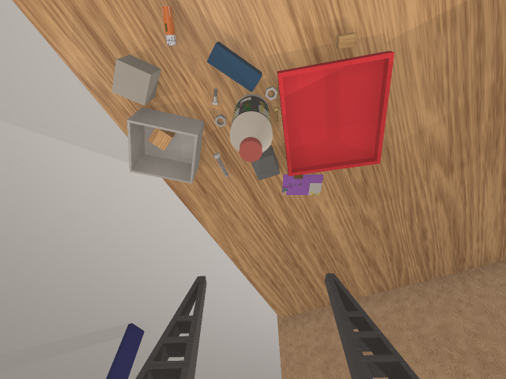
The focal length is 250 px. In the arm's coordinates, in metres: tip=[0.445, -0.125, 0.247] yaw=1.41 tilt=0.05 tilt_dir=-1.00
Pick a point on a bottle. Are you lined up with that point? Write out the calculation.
Bottle: pixel (251, 127)
Going straight down, the gripper lands at: (259, 119)
Offset right in the image ≈ -0.010 m
Offset up in the image ≈ -0.006 m
Image right, in the arm's axes = (cos(yaw), sin(yaw)) = (cos(1.41), sin(1.41)) = (0.160, 0.987)
Image up, in the arm's axes = (-sin(yaw), cos(yaw)) = (-0.987, 0.160)
Move = offset right · image right + offset up · image up = -0.010 · (0.160, 0.987) + (-0.006) · (-0.987, 0.160) = (0.004, -0.011) m
Target = tip + move = (0.445, -0.125) + (0.004, -0.011) = (0.449, -0.136) m
Distance to move = √(0.004² + (-0.011)²) = 0.012 m
Lined up (within 0.02 m)? 0.012 < 0.02, so yes
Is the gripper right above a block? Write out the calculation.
Block: pixel (234, 66)
Going straight down, the gripper lands at: (259, 119)
Offset right in the image ≈ -0.038 m
Offset up in the image ≈ 0.054 m
Image right, in the arm's axes = (cos(yaw), sin(yaw)) = (cos(1.41), sin(1.41)) = (0.160, 0.987)
Image up, in the arm's axes = (-sin(yaw), cos(yaw)) = (-0.987, 0.160)
Move = offset right · image right + offset up · image up = -0.038 · (0.160, 0.987) + 0.054 · (-0.987, 0.160) = (-0.059, -0.029) m
Target = tip + move = (0.445, -0.125) + (-0.059, -0.029) = (0.386, -0.154) m
Distance to move = √((-0.059)² + (-0.029)²) = 0.066 m
Lined up (within 0.02 m)? 0.066 ≥ 0.02, so no
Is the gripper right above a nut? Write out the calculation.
Nut: pixel (273, 96)
Going straight down, the gripper lands at: (259, 119)
Offset right in the image ≈ 0.026 m
Offset up in the image ≈ 0.002 m
Image right, in the arm's axes = (cos(yaw), sin(yaw)) = (cos(1.41), sin(1.41)) = (0.160, 0.987)
Image up, in the arm's axes = (-sin(yaw), cos(yaw)) = (-0.987, 0.160)
Move = offset right · image right + offset up · image up = 0.026 · (0.160, 0.987) + 0.002 · (-0.987, 0.160) = (0.002, 0.026) m
Target = tip + move = (0.445, -0.125) + (0.002, 0.026) = (0.447, -0.099) m
Distance to move = √(0.002² + 0.026²) = 0.026 m
Lined up (within 0.02 m)? 0.026 ≥ 0.02, so no
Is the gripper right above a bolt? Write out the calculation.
Bolt: pixel (276, 114)
Going straight down, the gripper lands at: (259, 119)
Offset right in the image ≈ 0.033 m
Offset up in the image ≈ -0.029 m
Image right, in the arm's axes = (cos(yaw), sin(yaw)) = (cos(1.41), sin(1.41)) = (0.160, 0.987)
Image up, in the arm's axes = (-sin(yaw), cos(yaw)) = (-0.987, 0.160)
Move = offset right · image right + offset up · image up = 0.033 · (0.160, 0.987) + (-0.029) · (-0.987, 0.160) = (0.034, 0.028) m
Target = tip + move = (0.445, -0.125) + (0.034, 0.028) = (0.479, -0.097) m
Distance to move = √(0.034² + 0.028²) = 0.044 m
Lined up (within 0.02 m)? 0.044 ≥ 0.02, so no
